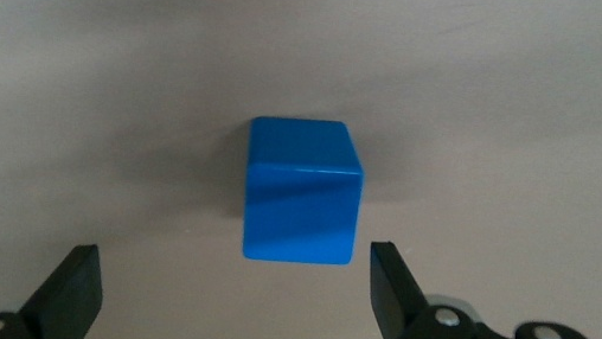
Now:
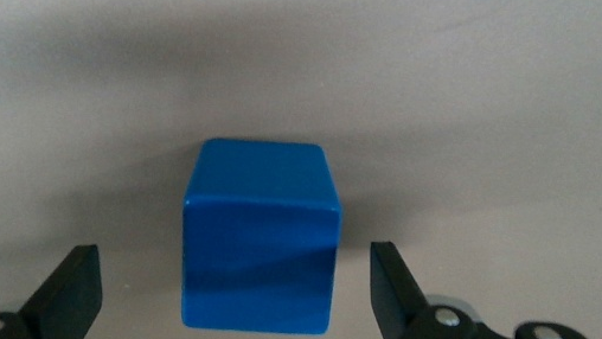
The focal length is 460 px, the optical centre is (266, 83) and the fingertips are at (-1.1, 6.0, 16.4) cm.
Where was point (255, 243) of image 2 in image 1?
[298, 198]
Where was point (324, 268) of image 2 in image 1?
[350, 218]
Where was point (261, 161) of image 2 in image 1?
[299, 136]
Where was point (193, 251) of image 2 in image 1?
[253, 204]
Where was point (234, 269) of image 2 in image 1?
[282, 216]
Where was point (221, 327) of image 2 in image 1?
[272, 258]
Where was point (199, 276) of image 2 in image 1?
[256, 222]
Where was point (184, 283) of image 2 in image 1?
[244, 226]
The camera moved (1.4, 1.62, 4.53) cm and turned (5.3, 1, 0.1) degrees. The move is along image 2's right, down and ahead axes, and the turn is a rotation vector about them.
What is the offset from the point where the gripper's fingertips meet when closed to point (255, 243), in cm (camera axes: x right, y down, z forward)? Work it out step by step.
Match in image 1: (298, 198)
Lens distortion: small
Without the rotation = (298, 198) rotated by (-5.3, -1, -0.1) degrees = (291, 244)
Disparity in x = 291 - 255 = 36 px
Pixels from centre = 291 - 266 = 25 px
Depth = (focal length * move right - pixels from centre * move ahead) / disparity = (460 * 1.4 - 25 * 4.53) / 36 = (644 - 113.25) / 36 = 530.75 / 36 = 14.7 cm
Right of the camera = (x - centre x) * depth / focal length = (255 - 266) * 14.7 / 460 = -0.4 cm
Down from the camera = (y - centre y) * depth / focal length = (243 - 83) * 14.7 / 460 = 5.1 cm
Offset = (right, down, depth) - fingertips = (-0.4, 5.1, 14.7) - (-1.1, 6.0, 16.4) = (0.7, -0.9, -1.7) cm
Would closing now pinch that exact spot? yes
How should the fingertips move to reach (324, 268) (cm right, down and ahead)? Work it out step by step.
Match in image 1: (350, 218)
Lens distortion: small
Without the rotation = (350, 218) rotated by (-5.3, -1, -0.1) degrees = (345, 265)
Disparity in x = 345 - 324 = 21 px
Pixels from centre = 345 - 266 = 79 px
Depth = (focal length * move right - pixels from centre * move ahead) / disparity = (460 * 1.4 - 79 * 4.53) / 21 = (644 - 357.87) / 21 = 286.13 / 21 = 13.6 cm
Right of the camera = (x - centre x) * depth / focal length = (324 - 266) * 13.6 / 460 = 1.7 cm
Down from the camera = (y - centre y) * depth / focal length = (268 - 83) * 13.6 / 460 = 5.5 cm
Offset = (right, down, depth) - fingertips = (1.7, 5.5, 13.6) - (-1.1, 6.0, 16.4) = (2.8, -0.5, -2.8) cm
Would closing now pinch that exact spot? maybe
